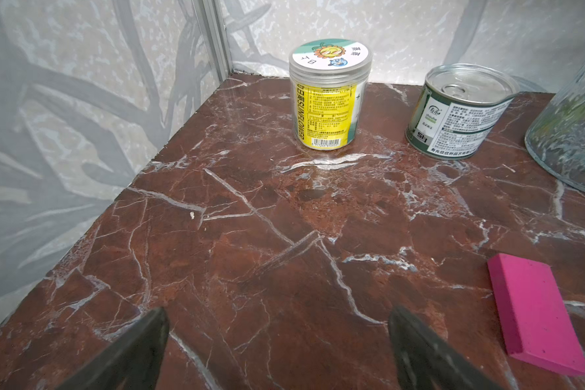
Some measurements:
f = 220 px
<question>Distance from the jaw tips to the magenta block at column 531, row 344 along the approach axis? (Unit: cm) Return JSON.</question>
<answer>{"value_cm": 1.3}</answer>
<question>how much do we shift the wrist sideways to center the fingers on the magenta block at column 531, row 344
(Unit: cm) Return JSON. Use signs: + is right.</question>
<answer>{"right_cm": 14.6}</answer>
